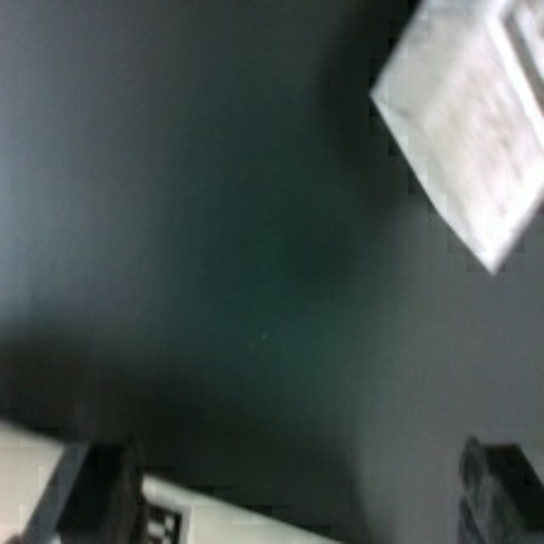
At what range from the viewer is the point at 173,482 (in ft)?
0.434

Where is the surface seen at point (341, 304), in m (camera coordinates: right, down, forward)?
(0.021, 0.007, 0.124)

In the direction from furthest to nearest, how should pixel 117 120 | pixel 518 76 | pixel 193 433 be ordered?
pixel 193 433 > pixel 117 120 > pixel 518 76

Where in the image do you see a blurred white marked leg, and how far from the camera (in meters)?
[183,516], 0.124 meters

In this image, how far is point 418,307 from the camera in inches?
4.94

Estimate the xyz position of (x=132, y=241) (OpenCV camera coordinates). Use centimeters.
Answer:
(-4.3, -0.4, 11.5)

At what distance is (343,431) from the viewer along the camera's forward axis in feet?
0.436

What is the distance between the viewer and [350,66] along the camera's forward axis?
0.109 m

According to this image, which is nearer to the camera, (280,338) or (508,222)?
(508,222)

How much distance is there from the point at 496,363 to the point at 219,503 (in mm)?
99

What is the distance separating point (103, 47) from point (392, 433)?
114 mm

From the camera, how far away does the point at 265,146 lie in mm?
112

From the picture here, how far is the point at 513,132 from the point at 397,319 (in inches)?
1.99

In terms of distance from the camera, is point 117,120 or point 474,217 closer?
point 474,217

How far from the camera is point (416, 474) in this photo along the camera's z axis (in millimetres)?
139

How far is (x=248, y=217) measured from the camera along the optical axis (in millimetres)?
116

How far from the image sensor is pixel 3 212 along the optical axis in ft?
0.365
